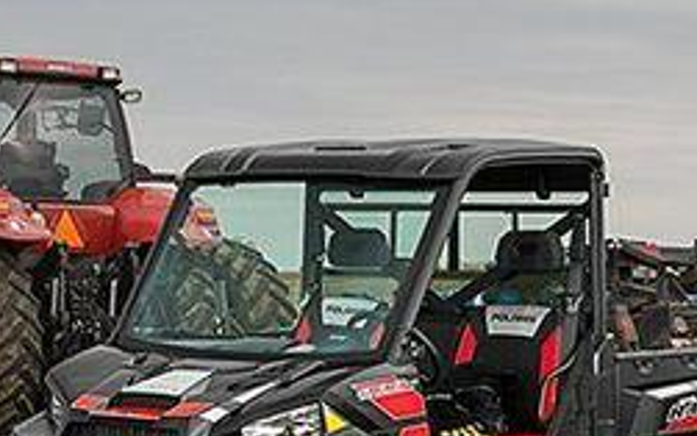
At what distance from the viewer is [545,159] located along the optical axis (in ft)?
28.1

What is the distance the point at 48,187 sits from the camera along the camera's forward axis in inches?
593

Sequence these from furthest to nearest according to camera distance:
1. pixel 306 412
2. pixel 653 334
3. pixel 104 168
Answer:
pixel 104 168 → pixel 653 334 → pixel 306 412

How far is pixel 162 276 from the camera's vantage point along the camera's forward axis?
883cm

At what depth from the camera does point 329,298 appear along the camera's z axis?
8.32m

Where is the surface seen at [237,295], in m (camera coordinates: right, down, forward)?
(-0.43, 0.30, 8.50)

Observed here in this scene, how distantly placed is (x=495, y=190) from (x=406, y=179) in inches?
33.8

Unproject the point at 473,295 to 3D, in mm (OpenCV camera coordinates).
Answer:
(511, 318, 8949)

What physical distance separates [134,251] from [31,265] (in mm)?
680

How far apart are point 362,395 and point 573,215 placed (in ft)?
5.29

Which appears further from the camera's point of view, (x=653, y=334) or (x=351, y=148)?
(x=653, y=334)

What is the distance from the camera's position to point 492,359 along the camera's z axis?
8.85 m

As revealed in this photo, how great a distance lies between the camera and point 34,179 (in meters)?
15.0

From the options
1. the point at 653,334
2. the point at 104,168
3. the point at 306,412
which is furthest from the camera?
the point at 104,168

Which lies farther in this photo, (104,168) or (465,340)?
(104,168)

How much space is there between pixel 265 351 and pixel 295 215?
0.63 m

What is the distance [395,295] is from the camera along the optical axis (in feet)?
26.6

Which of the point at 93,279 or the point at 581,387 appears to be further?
the point at 93,279

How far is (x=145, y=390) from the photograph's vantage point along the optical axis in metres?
7.89

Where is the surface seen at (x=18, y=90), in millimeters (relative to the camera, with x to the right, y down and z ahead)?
(-2255, -871, 14996)

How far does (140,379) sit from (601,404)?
1949mm

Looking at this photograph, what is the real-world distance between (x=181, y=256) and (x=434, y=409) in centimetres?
119

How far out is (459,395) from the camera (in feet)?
28.6
